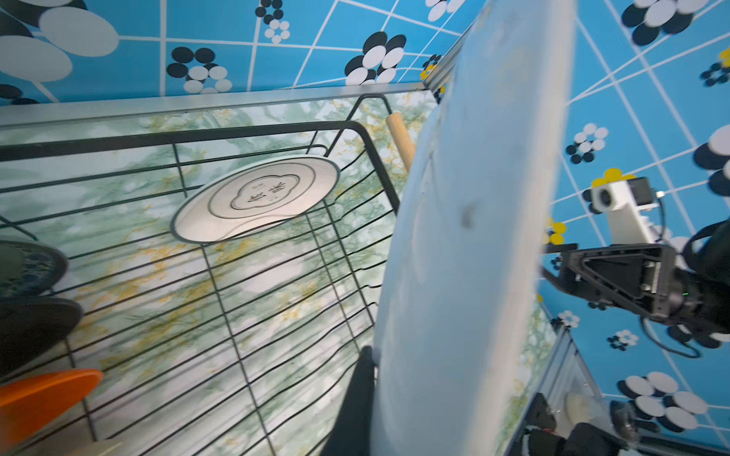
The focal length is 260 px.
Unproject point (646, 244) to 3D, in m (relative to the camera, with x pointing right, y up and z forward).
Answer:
(0.272, -0.015, 0.233)

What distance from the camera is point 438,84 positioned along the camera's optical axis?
69.8 centimetres

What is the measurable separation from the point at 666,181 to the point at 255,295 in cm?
73.5

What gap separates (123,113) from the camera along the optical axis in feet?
1.122

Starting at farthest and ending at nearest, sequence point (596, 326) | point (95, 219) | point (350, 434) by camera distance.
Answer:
point (596, 326) > point (95, 219) > point (350, 434)

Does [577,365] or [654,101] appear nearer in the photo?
[654,101]

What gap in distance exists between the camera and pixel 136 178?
1.073 feet

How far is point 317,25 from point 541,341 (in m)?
0.792

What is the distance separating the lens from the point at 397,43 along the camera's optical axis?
522mm

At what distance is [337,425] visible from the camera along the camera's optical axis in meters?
0.066

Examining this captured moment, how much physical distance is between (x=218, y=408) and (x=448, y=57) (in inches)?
30.94

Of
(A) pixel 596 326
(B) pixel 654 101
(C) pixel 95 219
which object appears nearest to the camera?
(C) pixel 95 219

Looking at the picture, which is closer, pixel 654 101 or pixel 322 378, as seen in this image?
pixel 322 378

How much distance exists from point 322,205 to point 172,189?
19.8 cm

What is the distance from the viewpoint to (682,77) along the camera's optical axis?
1.266 ft

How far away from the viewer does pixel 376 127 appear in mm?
547

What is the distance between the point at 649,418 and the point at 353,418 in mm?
980

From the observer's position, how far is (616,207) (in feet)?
0.952

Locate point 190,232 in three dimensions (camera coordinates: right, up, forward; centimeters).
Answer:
(-17.3, -0.3, 27.2)

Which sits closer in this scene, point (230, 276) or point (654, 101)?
point (230, 276)

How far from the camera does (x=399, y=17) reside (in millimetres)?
457

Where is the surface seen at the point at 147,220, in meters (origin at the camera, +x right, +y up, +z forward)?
(-0.254, 0.010, 0.322)

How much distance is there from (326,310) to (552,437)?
0.497 m
